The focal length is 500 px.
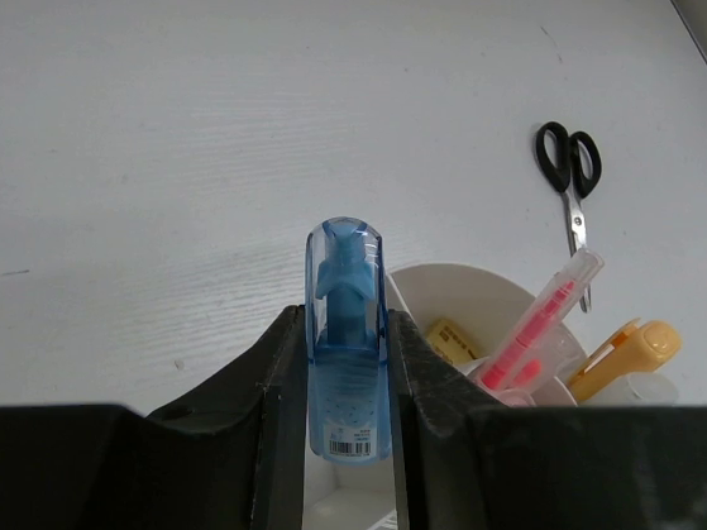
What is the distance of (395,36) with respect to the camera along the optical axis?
375 millimetres

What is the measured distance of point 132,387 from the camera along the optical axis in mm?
226

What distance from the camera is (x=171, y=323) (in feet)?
0.795

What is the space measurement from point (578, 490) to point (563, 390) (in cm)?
15.3

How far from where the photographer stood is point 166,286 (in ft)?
0.813

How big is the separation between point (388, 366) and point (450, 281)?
0.267 feet

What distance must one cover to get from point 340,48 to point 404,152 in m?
0.088

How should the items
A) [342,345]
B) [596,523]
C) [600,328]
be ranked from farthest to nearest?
1. [600,328]
2. [342,345]
3. [596,523]

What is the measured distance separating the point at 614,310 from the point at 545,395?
0.229 m

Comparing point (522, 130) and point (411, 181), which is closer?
point (411, 181)

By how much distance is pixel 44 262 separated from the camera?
9.10 inches

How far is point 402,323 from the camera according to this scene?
0.417ft

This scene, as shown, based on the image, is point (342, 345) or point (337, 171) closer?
point (342, 345)

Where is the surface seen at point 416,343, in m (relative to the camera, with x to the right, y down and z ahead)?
(0.014, 0.018, 0.112)

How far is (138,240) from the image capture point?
250 mm

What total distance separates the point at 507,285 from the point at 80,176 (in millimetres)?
213

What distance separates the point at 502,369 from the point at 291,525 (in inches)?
3.26

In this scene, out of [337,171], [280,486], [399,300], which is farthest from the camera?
[337,171]

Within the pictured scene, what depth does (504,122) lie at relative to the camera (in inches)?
15.25

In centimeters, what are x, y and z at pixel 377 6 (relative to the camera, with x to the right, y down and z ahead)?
(1.9, -19.9, 37.9)

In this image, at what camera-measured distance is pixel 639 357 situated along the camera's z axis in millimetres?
166

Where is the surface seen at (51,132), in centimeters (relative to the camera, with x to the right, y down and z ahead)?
(-15.2, -6.7, 25.3)

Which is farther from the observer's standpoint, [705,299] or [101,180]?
[705,299]
